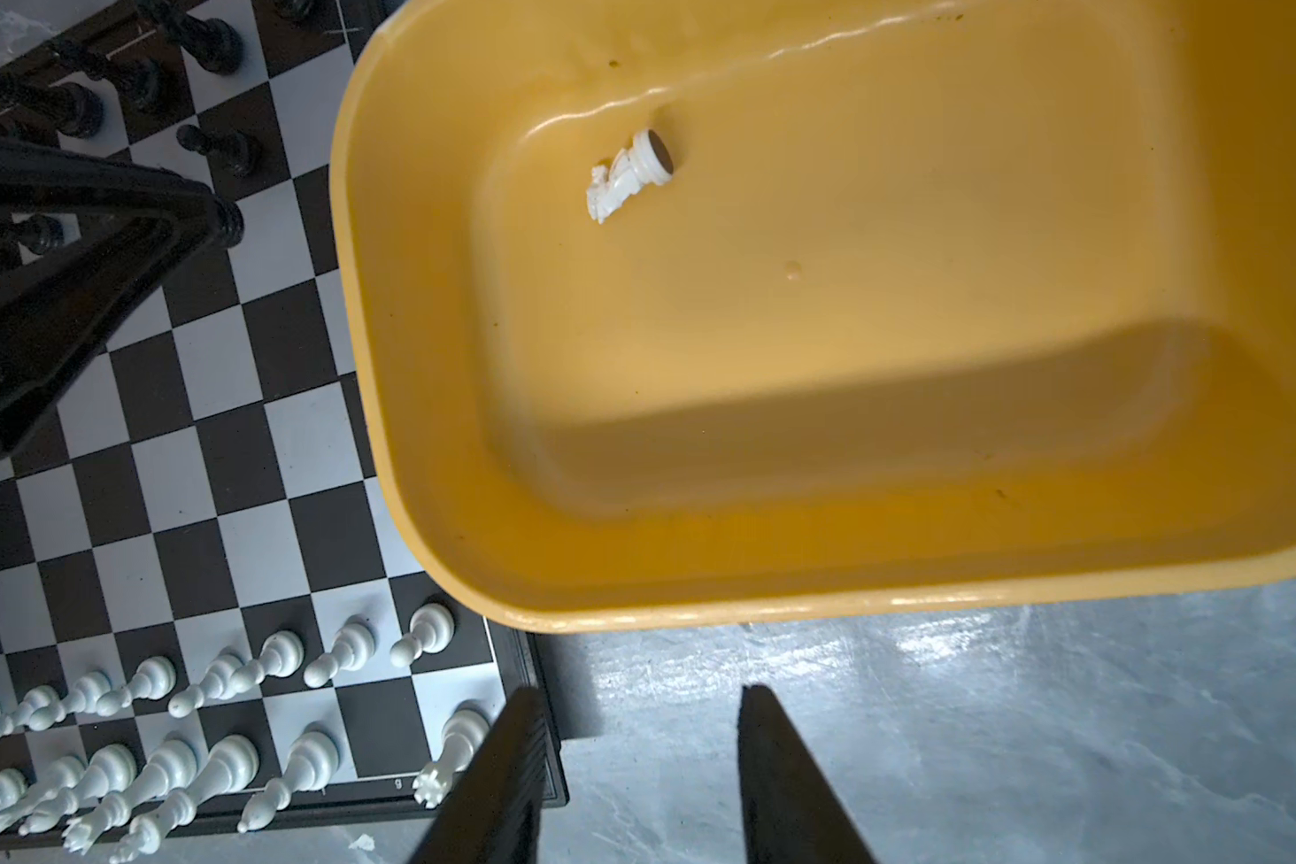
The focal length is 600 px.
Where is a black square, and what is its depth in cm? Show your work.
Location: (332, 516)
Endpoints: (326, 490), (348, 584)
Size in pixels = √((348 - 326)² + (584 - 490)²) = 97 px
True size ≈ 3.5 cm
Distance from the camera = focal length · true size / size in pixels = 600 · 3.5 / 97 = 21.6 cm
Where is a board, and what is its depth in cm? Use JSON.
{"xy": [184, 523], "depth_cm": 24.5}
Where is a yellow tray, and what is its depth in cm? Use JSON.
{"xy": [1045, 306], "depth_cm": 18.0}
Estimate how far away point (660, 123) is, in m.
0.204
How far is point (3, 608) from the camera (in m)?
0.275
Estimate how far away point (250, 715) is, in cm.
24.3
